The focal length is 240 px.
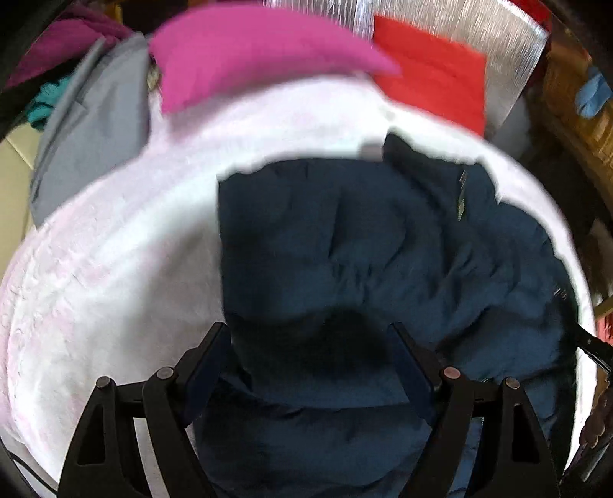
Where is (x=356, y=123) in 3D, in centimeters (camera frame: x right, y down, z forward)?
(8.2, -22.9, 33.6)

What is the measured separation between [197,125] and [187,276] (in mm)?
277

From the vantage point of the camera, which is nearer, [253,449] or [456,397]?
[456,397]

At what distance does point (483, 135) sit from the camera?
1.612 ft

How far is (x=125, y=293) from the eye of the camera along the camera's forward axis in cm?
15.7

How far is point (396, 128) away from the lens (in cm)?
35.7

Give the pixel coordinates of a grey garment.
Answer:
(91,126)

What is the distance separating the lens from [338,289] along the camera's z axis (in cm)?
15.1

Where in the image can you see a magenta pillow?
(249, 50)

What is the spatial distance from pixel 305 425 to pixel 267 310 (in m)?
0.079

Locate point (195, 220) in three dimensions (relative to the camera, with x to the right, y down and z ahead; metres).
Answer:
(-0.109, -0.040, 0.208)

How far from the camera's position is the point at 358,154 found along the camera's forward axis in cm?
30.8

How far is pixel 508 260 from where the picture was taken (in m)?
0.170

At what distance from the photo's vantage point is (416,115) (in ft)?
1.379

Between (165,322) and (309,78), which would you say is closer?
(165,322)

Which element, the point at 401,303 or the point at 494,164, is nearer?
the point at 401,303

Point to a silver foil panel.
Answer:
(478, 27)

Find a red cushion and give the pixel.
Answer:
(433,72)

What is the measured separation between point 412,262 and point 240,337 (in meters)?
0.129

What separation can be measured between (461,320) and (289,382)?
126 millimetres

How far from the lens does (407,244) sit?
0.555ft

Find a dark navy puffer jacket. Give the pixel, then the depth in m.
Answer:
[364,245], 0.164 m
